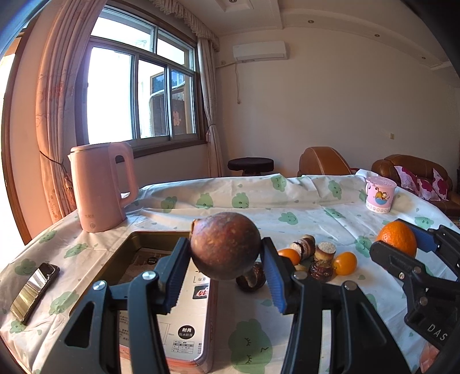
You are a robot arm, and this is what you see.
Direction check: does moving the dark wrinkled fruit located at <251, 279> to the tall pale-pink electric kettle mean going left or right in the image?
left
The round brown mottled fruit located at <226, 249> stays where it is. Does the tall pale-pink electric kettle need to be moved left or right to reach it?
right
Looking from the tall pale-pink electric kettle in the image, is the round brown mottled fruit located at <226, 249> up or down?
down
Is the round brown mottled fruit located at <226, 249> too wide to fit between gripper fingers that open to 2.3 inches? (Y/N)
N
Judging by depth from the camera, is the tall pale-pink electric kettle farther or closer than the round brown mottled fruit located at <226, 249>?
farther
Which direction on screen, down or up, brings the dark wrinkled fruit located at <251, 279> to the tall pale-pink electric kettle?
up
